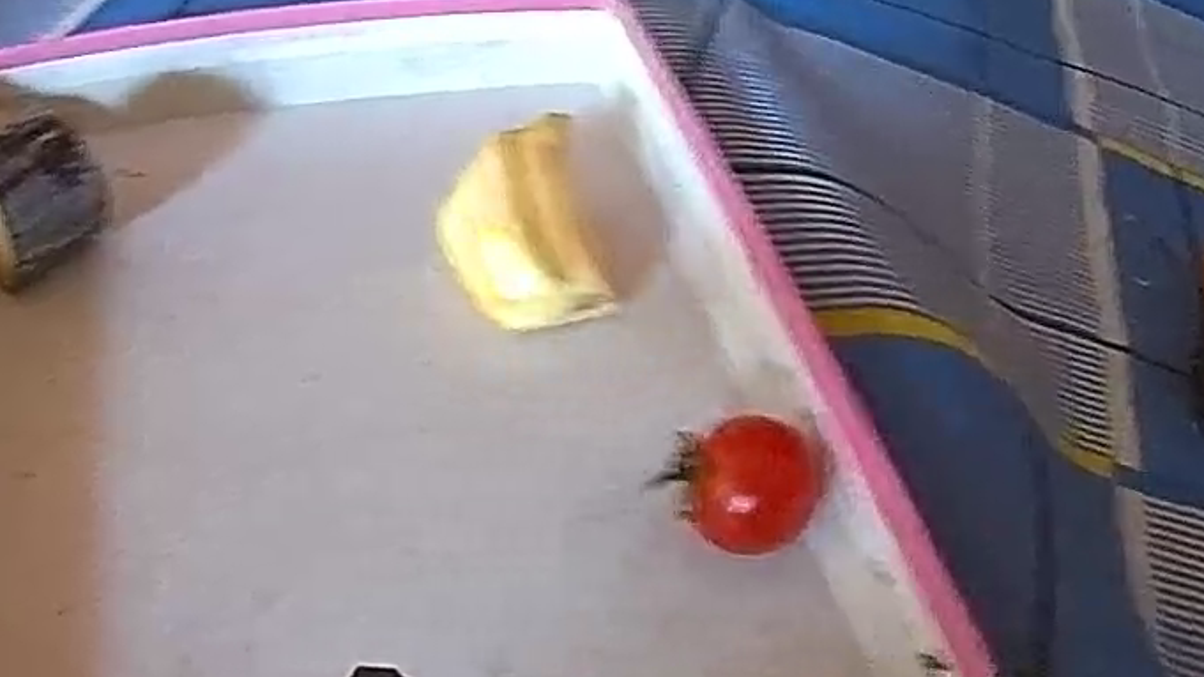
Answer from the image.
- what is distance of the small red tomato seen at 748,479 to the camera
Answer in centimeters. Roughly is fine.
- 19 cm.
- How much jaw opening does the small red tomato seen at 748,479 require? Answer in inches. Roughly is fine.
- 1 in.
